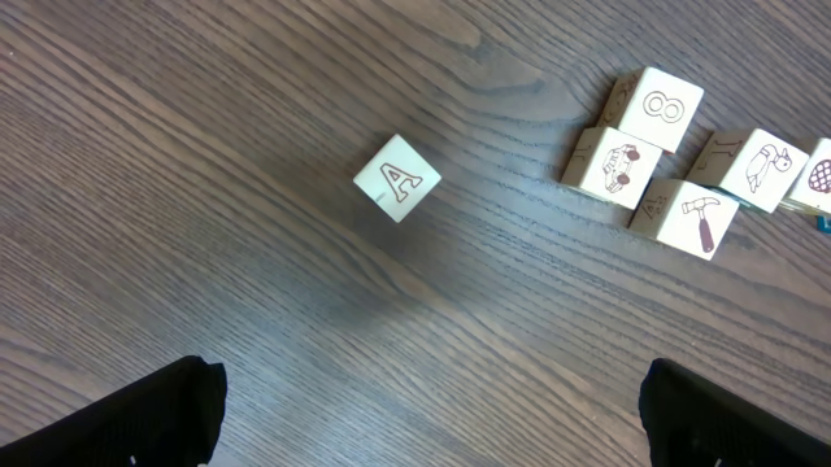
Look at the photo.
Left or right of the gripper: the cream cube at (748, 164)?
right
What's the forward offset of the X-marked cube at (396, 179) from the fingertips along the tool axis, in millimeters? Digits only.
114
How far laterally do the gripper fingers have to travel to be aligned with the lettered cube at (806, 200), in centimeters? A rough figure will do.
right: 18
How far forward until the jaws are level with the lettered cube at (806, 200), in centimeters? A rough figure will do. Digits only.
11
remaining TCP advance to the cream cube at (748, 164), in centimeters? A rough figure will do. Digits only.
12
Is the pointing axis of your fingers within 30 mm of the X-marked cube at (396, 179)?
yep
